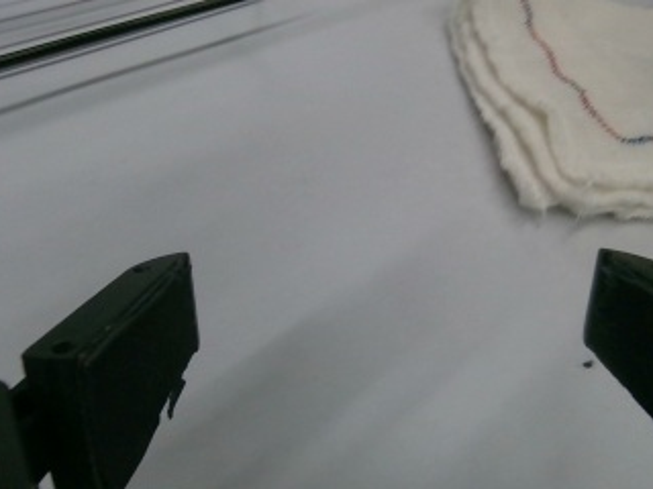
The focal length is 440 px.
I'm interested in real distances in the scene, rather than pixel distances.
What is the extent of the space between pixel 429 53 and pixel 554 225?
0.112m

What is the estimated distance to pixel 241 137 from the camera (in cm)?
18.5

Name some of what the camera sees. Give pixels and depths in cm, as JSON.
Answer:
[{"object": "cloth", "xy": [615, 113], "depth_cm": 19.3}]

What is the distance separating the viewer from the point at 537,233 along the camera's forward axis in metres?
0.174

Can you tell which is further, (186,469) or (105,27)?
(105,27)

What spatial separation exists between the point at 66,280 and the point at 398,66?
0.569 feet

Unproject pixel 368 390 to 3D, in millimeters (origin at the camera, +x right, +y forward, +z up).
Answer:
(13, 136, -45)

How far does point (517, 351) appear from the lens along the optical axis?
0.147 m

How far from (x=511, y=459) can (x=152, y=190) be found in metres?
0.151

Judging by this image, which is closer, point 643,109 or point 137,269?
point 137,269

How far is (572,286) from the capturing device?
0.162 metres

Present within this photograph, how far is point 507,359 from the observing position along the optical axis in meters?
0.145

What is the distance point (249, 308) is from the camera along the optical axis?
0.479 ft

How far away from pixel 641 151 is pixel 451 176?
81mm

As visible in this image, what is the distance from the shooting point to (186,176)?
6.76 inches

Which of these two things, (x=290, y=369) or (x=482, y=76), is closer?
(x=290, y=369)

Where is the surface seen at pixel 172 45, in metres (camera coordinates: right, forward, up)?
(-0.072, 0.211, 0.094)

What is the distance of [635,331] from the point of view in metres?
0.076
